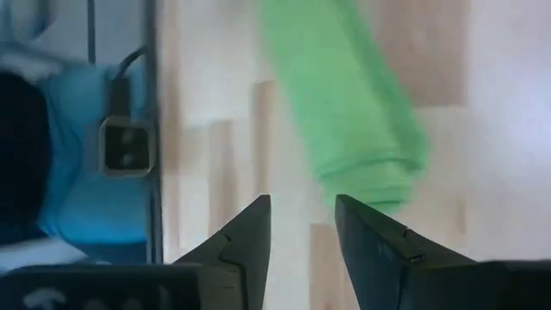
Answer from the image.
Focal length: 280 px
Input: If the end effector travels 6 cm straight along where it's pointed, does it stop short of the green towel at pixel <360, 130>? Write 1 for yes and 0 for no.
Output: 1
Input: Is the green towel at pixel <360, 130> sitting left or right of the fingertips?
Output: right
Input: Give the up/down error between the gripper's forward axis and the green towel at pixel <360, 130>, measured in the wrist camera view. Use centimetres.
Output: 0.9 up
